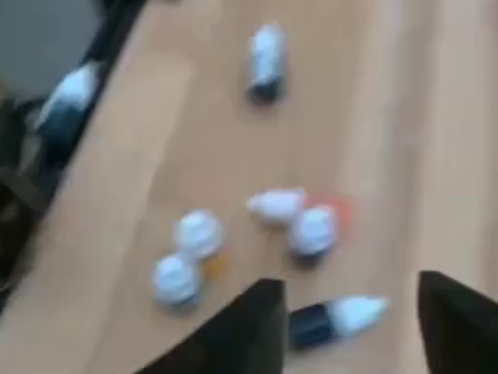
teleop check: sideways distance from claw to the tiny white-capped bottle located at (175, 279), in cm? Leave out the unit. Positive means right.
-6.3
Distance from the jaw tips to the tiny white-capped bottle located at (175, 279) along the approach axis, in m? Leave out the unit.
0.080
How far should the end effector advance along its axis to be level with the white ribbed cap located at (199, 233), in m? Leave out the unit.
0.095
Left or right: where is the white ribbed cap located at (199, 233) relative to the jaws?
left
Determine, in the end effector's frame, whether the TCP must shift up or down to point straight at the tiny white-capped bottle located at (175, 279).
down
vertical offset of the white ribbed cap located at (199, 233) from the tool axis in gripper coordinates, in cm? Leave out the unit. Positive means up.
-2.9
